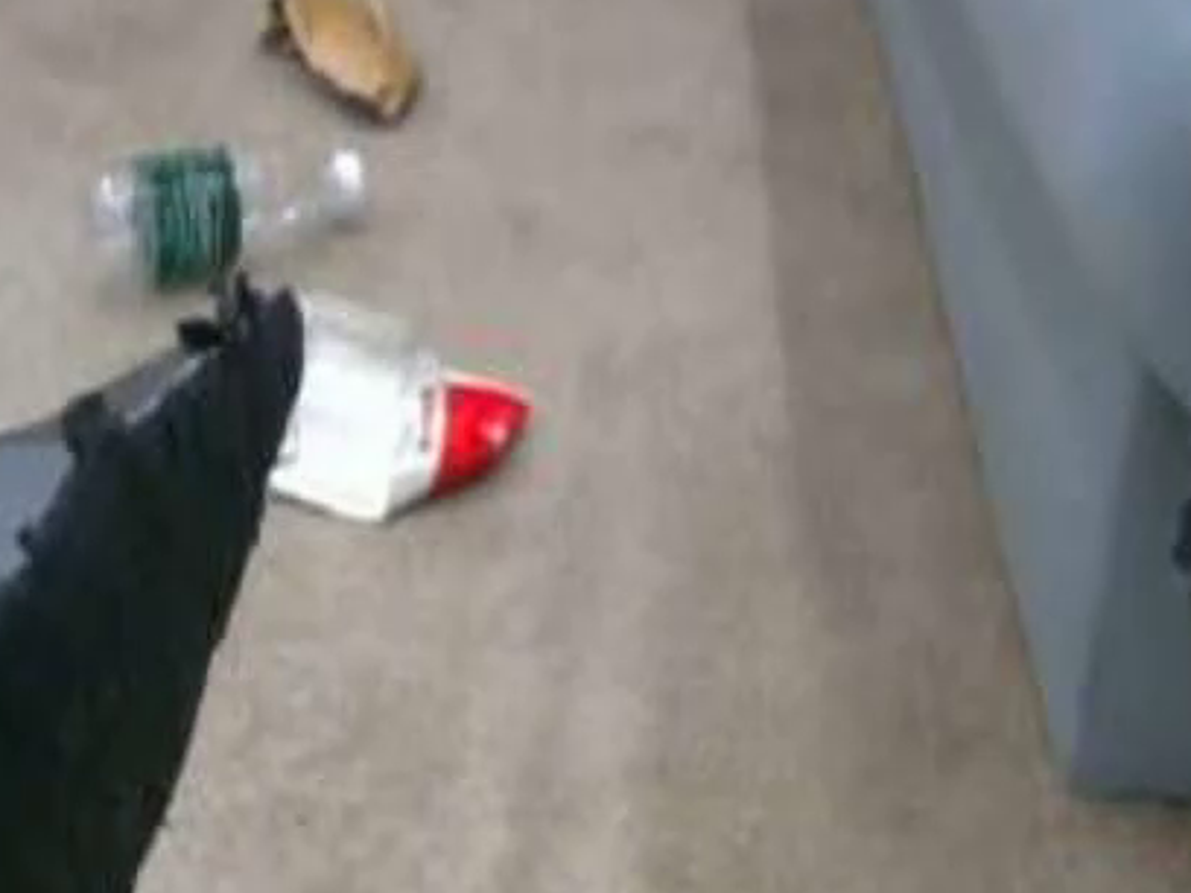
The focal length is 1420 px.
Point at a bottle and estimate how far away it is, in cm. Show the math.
Pixel: (179, 214)
Edge pixels: (92, 225), (366, 204)
Size in the image = √((366 - 92)² + (225 - 204)²) = 275 px
Actual size ≈ 17.8 cm
Depth = focal length · actual size / size in the image = 1420 · 17.8 / 275 = 91.9 cm
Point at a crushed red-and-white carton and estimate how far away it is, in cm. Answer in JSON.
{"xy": [392, 433], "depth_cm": 77.6}
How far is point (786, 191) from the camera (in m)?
1.107
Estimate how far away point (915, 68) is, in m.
1.048
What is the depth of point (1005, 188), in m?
0.756
